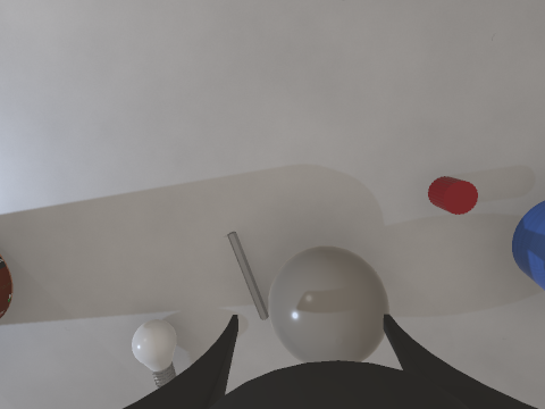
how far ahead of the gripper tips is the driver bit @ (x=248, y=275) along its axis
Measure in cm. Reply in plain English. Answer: The driver bit @ (x=248, y=275) lies ahead of the gripper tips, along the gripper axis, by 6.5 cm.
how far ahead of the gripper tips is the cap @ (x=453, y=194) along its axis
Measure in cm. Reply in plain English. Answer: The cap @ (x=453, y=194) lies ahead of the gripper tips, along the gripper axis, by 5.5 cm.
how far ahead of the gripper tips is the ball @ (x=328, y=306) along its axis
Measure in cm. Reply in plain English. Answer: The ball @ (x=328, y=306) lies ahead of the gripper tips, along the gripper axis, by 0.9 cm.
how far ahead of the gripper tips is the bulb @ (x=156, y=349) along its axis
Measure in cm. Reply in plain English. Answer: The bulb @ (x=156, y=349) lies ahead of the gripper tips, along the gripper axis, by 4.2 cm.
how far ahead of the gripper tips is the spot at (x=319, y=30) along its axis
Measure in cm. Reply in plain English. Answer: The spot at (x=319, y=30) lies ahead of the gripper tips, along the gripper axis, by 7.0 cm.
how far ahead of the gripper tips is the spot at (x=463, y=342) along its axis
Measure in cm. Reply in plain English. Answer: The spot at (x=463, y=342) lies ahead of the gripper tips, along the gripper axis, by 7.7 cm.
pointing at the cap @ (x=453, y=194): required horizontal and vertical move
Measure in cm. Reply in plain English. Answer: To point right at the cap @ (x=453, y=194), I need to shift 8.4 cm right and 4.8 cm up.
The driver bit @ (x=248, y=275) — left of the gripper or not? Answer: Yes.
